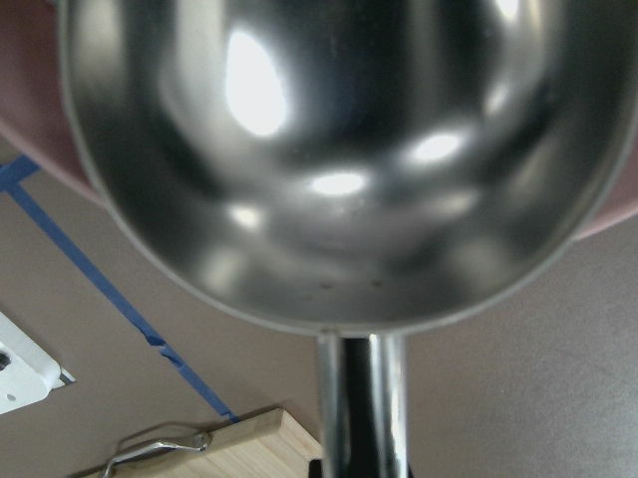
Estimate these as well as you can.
Point (339,276) — depth?
4 inches

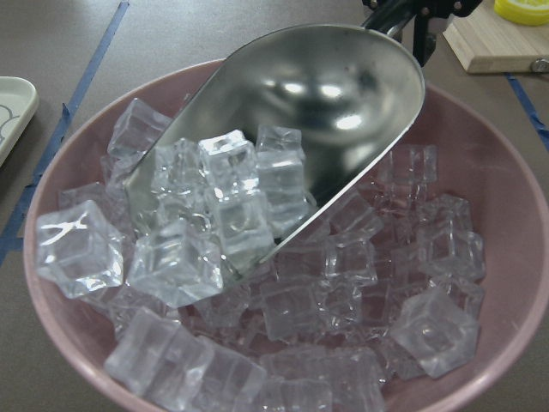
Point (259,124) — depth?
8 inches

